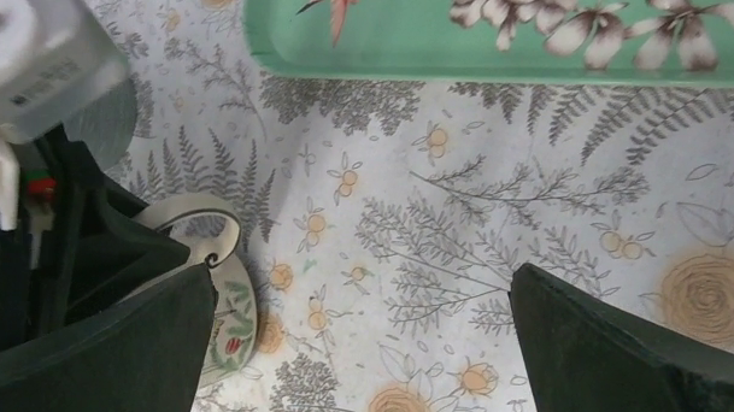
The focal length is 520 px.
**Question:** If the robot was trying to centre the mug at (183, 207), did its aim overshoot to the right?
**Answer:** Yes.

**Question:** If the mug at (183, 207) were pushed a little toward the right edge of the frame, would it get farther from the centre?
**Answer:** No.

